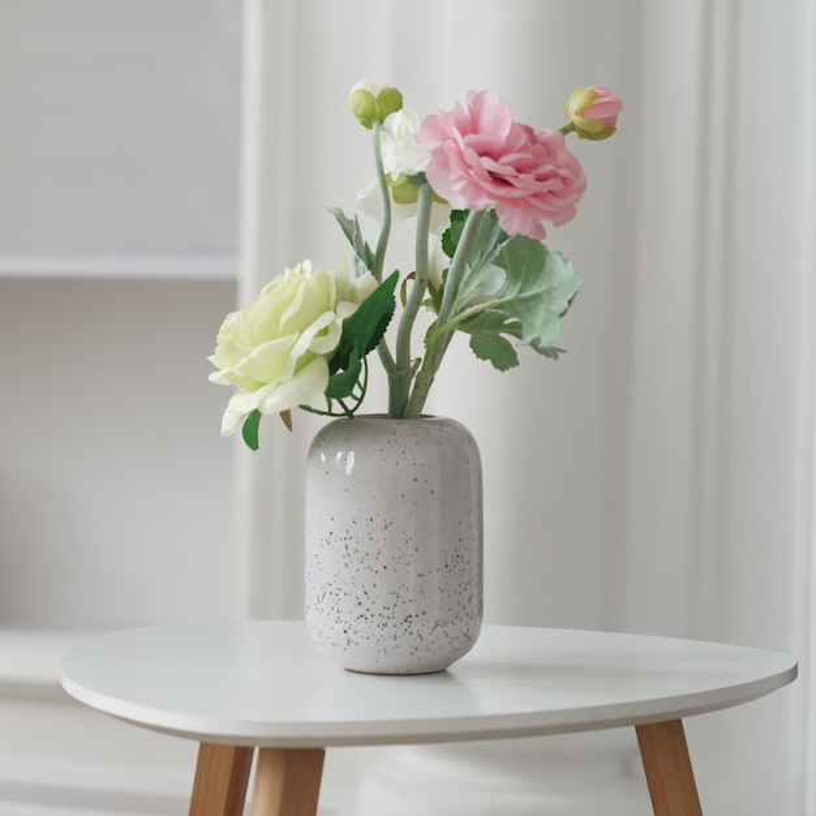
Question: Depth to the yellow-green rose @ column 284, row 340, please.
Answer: 114.2 centimeters.

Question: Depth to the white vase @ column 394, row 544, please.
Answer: 117.4 centimeters.

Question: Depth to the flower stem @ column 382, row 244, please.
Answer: 119.4 centimeters.

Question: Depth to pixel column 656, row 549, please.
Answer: 157.9 centimeters.

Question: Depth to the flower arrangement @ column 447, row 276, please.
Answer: 119.7 centimeters.

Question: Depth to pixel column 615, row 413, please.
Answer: 157.3 centimeters.

